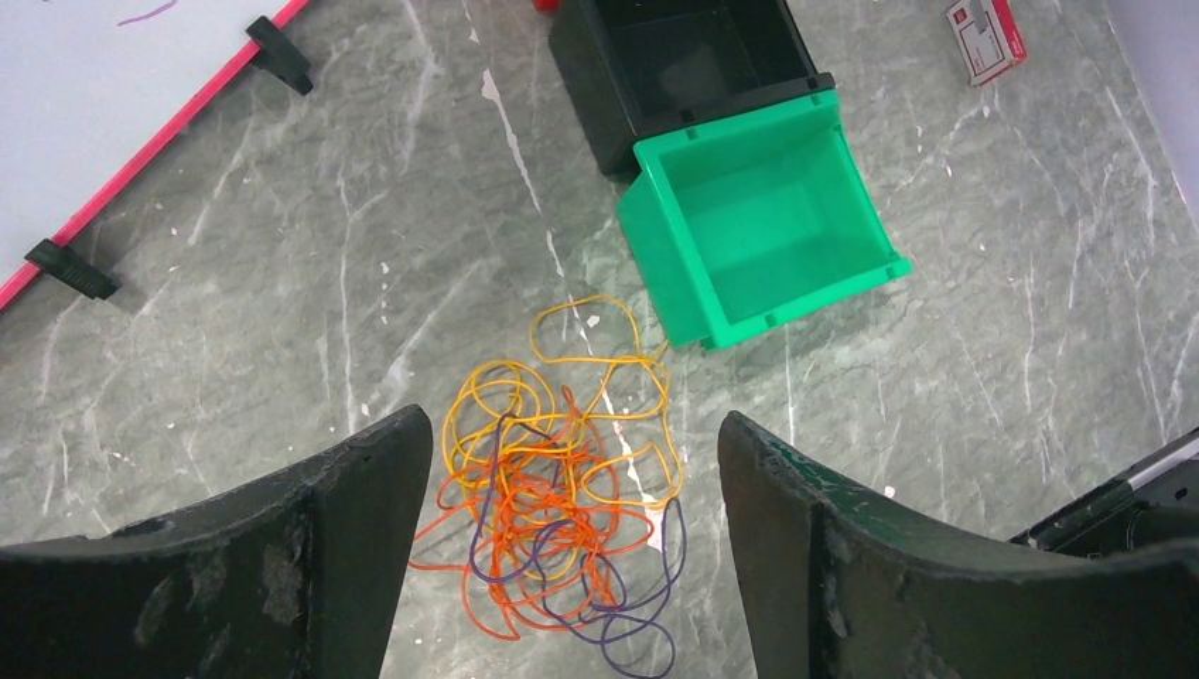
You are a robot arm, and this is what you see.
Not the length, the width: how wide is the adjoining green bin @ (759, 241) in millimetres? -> 161
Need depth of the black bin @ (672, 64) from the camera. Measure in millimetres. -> 430
